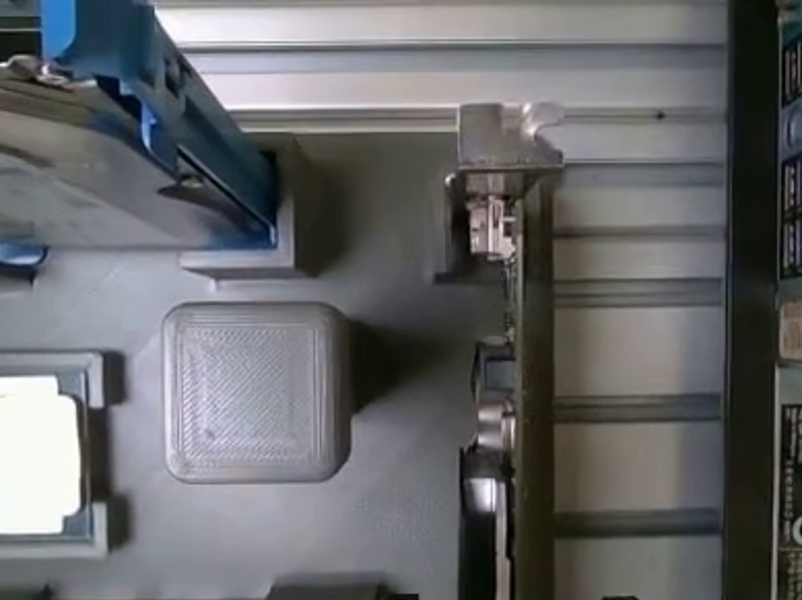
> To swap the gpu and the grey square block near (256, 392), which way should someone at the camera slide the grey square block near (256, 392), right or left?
Right.
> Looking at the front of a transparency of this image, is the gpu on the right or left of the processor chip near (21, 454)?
Right.
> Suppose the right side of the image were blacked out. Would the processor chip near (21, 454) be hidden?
No.
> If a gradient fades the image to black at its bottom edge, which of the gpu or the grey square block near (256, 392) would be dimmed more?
The gpu.
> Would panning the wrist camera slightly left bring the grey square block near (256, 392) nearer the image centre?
Yes.
